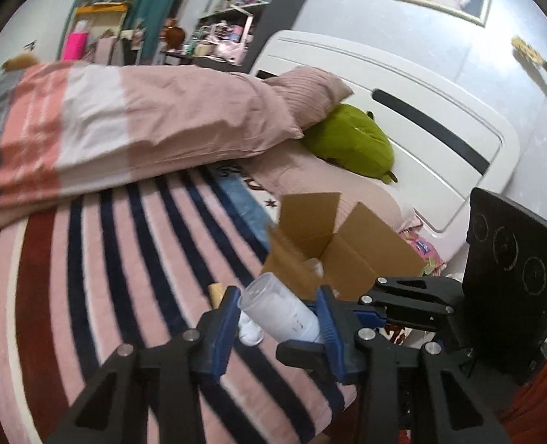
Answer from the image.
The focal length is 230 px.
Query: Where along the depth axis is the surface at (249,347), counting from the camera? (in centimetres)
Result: Approx. 27.7 centimetres
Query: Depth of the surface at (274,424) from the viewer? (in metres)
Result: Approx. 0.197 metres
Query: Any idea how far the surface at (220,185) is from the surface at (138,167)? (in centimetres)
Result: Approx. 21.6 centimetres
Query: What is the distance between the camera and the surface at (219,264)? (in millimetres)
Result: Approx. 375 millimetres
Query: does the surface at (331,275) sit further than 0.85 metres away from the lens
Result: Nope
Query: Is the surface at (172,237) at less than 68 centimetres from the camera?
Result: Yep
